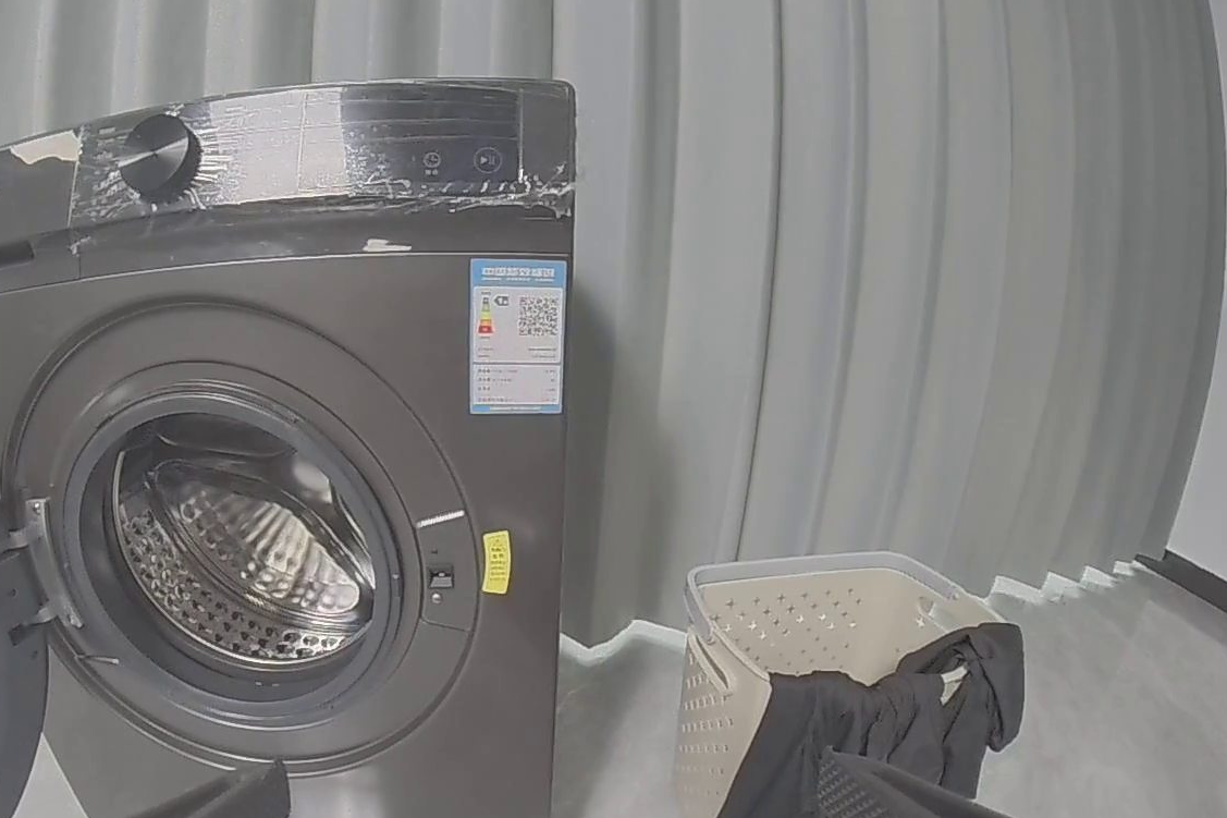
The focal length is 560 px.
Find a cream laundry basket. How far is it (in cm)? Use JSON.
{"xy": [850, 614], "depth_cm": 78.7}
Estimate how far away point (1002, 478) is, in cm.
114.6
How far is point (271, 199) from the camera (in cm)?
33.9
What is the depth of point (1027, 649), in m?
1.051
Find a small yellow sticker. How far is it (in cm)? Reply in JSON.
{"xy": [494, 538], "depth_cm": 44.3}
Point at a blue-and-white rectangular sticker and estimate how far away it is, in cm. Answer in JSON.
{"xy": [516, 301], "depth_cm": 38.6}
